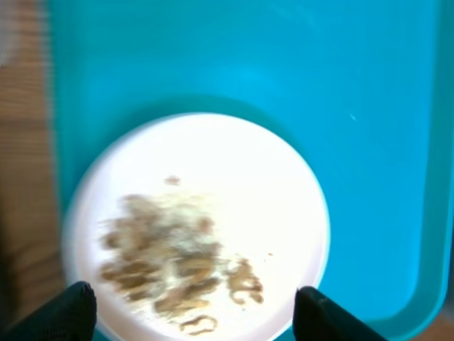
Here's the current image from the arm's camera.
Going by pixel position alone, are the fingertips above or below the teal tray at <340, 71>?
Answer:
below
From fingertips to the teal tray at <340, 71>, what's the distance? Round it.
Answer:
0.23 metres
